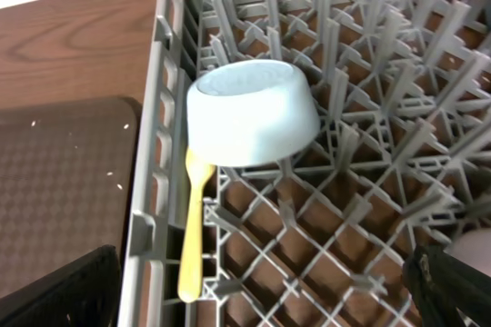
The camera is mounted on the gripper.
jaw tips to the white bowl seen at (253, 116) forward along the gripper's axis = 132 mm
Image vertical correction to aim the gripper at the white bowl seen at (253, 116) = Up
the white bowl seen at (253, 116) side-to-side offset from the fingertips = Left by 5 mm
